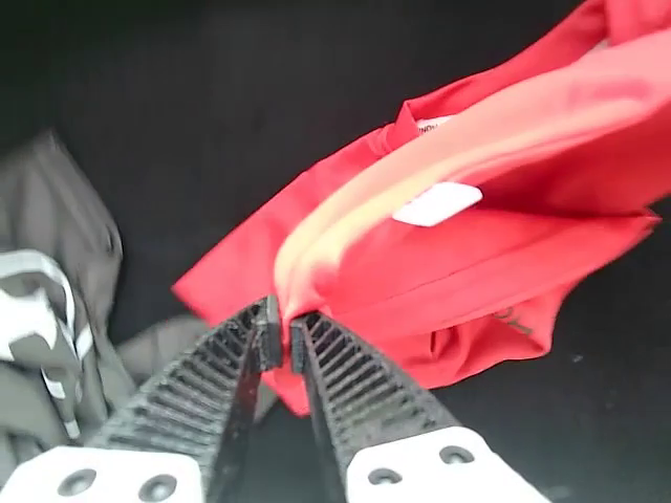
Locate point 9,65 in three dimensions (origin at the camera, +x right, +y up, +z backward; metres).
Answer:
(-0.280, 0.154, -0.406)

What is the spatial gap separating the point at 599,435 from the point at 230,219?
0.912ft

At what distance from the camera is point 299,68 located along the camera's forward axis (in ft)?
1.18

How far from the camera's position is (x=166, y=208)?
37.4cm

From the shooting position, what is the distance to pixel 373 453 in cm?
7.8

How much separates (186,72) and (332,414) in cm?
34.9

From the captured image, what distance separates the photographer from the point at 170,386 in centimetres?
9.4

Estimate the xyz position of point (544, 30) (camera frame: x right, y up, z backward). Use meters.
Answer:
(0.138, 0.140, -0.312)

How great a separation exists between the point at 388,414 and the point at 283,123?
301 millimetres

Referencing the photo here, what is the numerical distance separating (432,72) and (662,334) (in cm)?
21.7

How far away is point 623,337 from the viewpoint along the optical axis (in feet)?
0.91

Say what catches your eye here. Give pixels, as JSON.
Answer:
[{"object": "grey garment", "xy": [52, 274]}, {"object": "white label", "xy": [438, 202]}]

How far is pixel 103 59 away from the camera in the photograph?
0.39 metres

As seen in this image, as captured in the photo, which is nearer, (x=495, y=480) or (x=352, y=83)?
(x=495, y=480)

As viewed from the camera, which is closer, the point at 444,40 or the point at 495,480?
the point at 495,480

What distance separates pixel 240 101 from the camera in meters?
0.37

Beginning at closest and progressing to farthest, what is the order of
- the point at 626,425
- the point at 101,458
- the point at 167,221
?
1. the point at 101,458
2. the point at 626,425
3. the point at 167,221

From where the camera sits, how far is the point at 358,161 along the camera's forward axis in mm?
330
